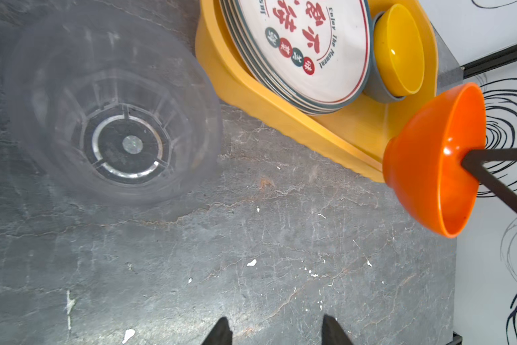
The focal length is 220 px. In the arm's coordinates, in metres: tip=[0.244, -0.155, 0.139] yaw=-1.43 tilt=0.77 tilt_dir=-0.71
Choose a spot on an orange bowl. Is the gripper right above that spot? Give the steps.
Orange bowl: pixel (435, 188)
Where the gripper would land: (186, 260)
Offset right in the image ≈ 0.127 m
Offset up in the image ≈ 0.059 m
Image right, in the arm's axes = (cos(yaw), sin(yaw)) = (cos(-1.43), sin(-1.43)) = (0.140, -0.990)
Image up, in the arm's axes = (-sin(yaw), cos(yaw)) = (0.990, 0.140)
Move = offset right × image right + offset up × image up = 0.127 × (0.140, -0.990) + 0.059 × (0.990, 0.140) = (0.076, -0.117) m
New position = tip + move = (0.244, -0.155) + (0.076, -0.117) = (0.320, -0.272) m
Distance to move = √(0.076² + (-0.117)²) = 0.140 m
Lined up (within 0.02 m)? 0.140 ≥ 0.02, so no
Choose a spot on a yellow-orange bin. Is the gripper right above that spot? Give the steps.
Yellow-orange bin: pixel (361, 126)
Where the gripper would land: (186, 260)
Offset right in the image ≈ 0.258 m
Offset up in the image ≈ 0.159 m
Image right, in the arm's axes = (cos(yaw), sin(yaw)) = (cos(-1.43), sin(-1.43)) = (0.140, -0.990)
Image up, in the arm's axes = (-sin(yaw), cos(yaw)) = (0.990, 0.140)
Move = offset right × image right + offset up × image up = 0.258 × (0.140, -0.990) + 0.159 × (0.990, 0.140) = (0.194, -0.233) m
New position = tip + move = (0.244, -0.155) + (0.194, -0.233) = (0.438, -0.388) m
Distance to move = √(0.194² + (-0.233)²) = 0.303 m
Lined up (within 0.02 m)? 0.303 ≥ 0.02, so no
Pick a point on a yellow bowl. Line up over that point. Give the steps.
Yellow bowl: pixel (397, 36)
Where the gripper would land: (186, 260)
Offset right in the image ≈ 0.254 m
Offset up in the image ≈ 0.259 m
Image right, in the arm's axes = (cos(yaw), sin(yaw)) = (cos(-1.43), sin(-1.43)) = (0.140, -0.990)
Image up, in the arm's axes = (-sin(yaw), cos(yaw)) = (0.990, 0.140)
Move = offset right × image right + offset up × image up = 0.254 × (0.140, -0.990) + 0.259 × (0.990, 0.140) = (0.292, -0.215) m
New position = tip + move = (0.244, -0.155) + (0.292, -0.215) = (0.536, -0.370) m
Distance to move = √(0.292² + (-0.215)²) = 0.363 m
Already lined up (within 0.02 m)? 0.363 ≥ 0.02, so no
